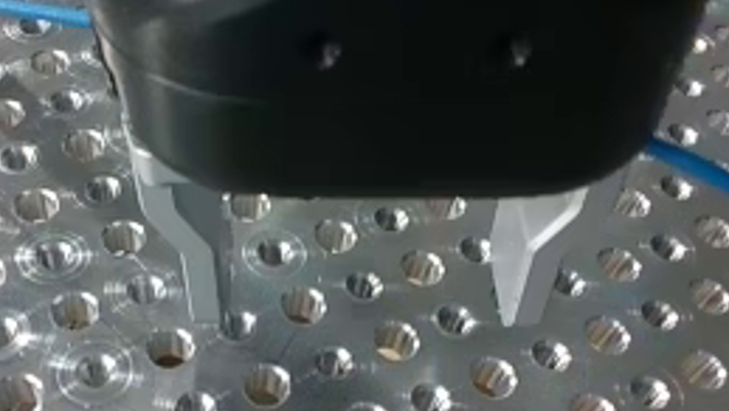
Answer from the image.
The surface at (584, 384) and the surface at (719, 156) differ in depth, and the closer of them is the surface at (584, 384).
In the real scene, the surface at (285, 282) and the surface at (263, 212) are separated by 19 mm, point to point.
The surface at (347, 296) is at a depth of 175 mm.
